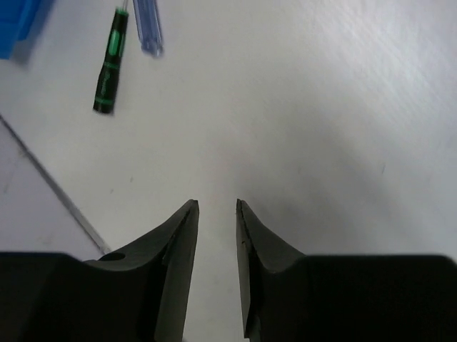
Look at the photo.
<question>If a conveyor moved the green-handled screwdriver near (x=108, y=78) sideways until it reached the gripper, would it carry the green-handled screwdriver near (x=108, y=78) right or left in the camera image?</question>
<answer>right</answer>
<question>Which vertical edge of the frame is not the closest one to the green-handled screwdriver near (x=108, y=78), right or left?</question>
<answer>right</answer>
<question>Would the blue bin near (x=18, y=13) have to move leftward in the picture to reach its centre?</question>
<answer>no</answer>
